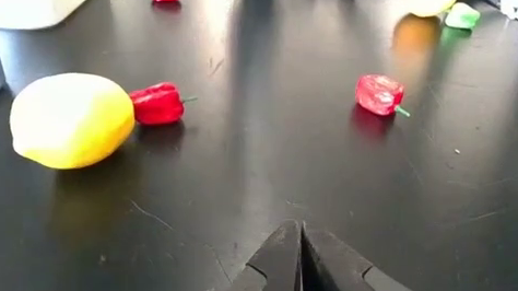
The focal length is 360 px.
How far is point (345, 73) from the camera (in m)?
0.33
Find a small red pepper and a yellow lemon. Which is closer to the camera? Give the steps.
Small red pepper: pixel (378, 91), depth: about 26.8 cm
Yellow lemon: pixel (72, 112), depth: about 17.5 cm
Comparison: 17.5 < 26.8
Closer: yellow lemon
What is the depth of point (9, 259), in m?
0.16
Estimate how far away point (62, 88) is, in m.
0.18
